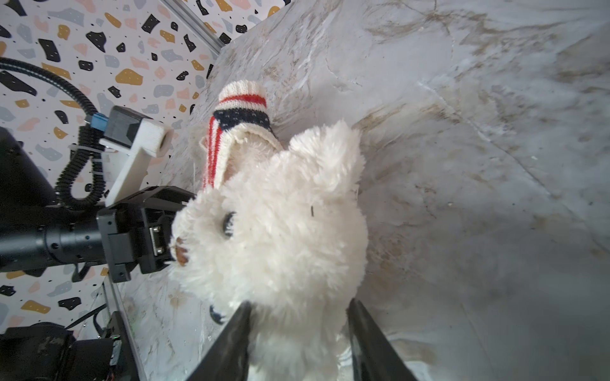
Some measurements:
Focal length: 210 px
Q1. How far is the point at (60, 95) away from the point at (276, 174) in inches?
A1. About 28.6 inches

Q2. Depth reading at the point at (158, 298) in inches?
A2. About 14.8 inches

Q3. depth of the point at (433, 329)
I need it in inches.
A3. About 5.4 inches

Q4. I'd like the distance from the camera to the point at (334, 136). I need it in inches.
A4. About 4.2 inches

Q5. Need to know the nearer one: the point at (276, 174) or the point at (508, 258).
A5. The point at (276, 174)

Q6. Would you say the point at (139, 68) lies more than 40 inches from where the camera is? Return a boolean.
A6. False

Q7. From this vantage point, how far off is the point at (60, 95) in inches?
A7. About 20.3 inches

